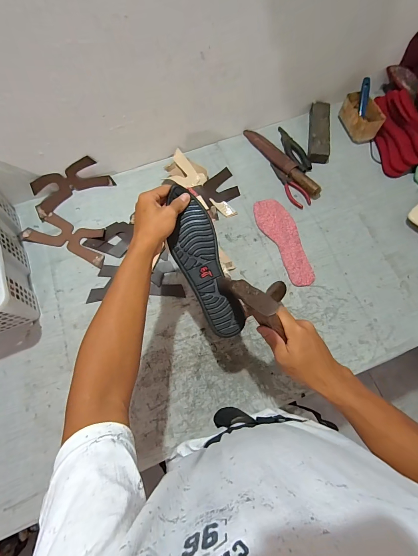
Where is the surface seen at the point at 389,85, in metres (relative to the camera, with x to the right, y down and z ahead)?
(0.544, -0.584, 0.857)

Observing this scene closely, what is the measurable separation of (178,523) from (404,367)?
1.35 m

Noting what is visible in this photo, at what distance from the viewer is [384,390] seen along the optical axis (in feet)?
4.08

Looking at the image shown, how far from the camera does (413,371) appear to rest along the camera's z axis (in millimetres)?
1247

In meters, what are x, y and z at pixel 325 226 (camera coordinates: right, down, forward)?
(0.290, -0.128, 0.705)

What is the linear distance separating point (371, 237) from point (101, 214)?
672mm

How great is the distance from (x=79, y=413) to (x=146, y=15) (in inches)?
24.99

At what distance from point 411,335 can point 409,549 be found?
20.40 inches

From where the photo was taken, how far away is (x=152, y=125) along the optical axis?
0.68m

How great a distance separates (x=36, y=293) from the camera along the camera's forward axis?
639mm

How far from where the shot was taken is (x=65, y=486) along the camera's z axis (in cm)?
23.4

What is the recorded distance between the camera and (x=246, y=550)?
7.53 inches

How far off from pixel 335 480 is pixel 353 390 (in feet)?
0.51

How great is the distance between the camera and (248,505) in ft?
0.75

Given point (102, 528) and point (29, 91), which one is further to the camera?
point (29, 91)

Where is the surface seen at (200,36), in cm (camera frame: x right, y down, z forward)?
(-1.7, -46.7, 54.8)

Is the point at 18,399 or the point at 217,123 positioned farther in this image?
the point at 217,123

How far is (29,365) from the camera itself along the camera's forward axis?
0.59m

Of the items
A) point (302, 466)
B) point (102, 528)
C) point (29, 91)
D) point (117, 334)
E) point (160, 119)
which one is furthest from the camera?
point (160, 119)

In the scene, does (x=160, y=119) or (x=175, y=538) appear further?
(x=160, y=119)

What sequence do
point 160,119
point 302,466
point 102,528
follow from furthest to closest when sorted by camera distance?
1. point 160,119
2. point 302,466
3. point 102,528

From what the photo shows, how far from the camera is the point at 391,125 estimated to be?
0.75m

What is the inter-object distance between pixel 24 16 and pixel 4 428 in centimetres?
70.9
